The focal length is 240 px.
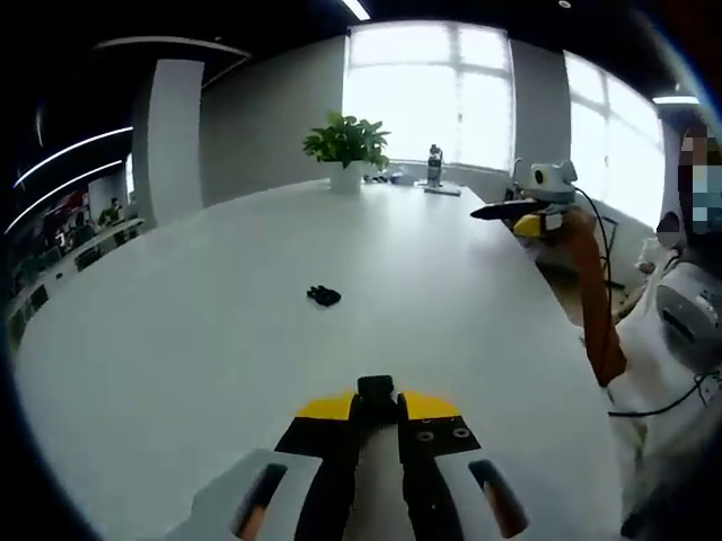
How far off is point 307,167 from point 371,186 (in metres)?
1.602

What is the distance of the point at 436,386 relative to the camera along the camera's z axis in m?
0.130

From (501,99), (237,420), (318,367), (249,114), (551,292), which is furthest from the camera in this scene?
(249,114)

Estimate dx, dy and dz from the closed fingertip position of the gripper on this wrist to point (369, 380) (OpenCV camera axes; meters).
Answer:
(0.001, 0.002, -0.004)

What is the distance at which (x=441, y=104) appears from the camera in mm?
1660

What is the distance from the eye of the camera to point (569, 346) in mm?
144

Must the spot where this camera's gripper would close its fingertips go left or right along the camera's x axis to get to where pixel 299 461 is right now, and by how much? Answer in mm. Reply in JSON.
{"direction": "left", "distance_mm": 19}

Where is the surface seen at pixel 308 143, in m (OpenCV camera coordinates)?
(-0.274, -0.604, 0.885)

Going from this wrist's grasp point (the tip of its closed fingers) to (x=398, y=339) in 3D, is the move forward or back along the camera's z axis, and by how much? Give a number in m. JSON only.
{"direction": "forward", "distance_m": 0.045}

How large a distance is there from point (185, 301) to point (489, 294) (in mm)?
328

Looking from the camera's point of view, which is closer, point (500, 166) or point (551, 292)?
point (551, 292)

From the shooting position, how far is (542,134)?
1.398 metres

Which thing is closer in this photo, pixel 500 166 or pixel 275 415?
pixel 275 415

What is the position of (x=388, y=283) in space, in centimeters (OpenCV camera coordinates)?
(1.7, 0.1, 24.4)

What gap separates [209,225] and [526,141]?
2.306 m

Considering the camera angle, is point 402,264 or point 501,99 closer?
point 402,264

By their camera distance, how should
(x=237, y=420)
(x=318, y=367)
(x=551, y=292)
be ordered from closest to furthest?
(x=237, y=420) < (x=318, y=367) < (x=551, y=292)

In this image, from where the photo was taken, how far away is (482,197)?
1846 millimetres

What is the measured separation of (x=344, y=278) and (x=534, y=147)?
2.252 metres

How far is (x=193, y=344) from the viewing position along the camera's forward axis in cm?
15.4

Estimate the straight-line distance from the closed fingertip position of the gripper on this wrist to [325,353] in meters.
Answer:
0.045

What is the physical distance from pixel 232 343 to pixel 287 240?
23.5cm

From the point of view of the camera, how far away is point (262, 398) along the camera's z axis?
12.1cm

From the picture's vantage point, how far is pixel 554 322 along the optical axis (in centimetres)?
17.4

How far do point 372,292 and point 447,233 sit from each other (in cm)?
23.6

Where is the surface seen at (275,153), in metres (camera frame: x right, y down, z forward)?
(-1.091, -1.468, 2.272)

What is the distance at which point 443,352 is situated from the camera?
0.512ft
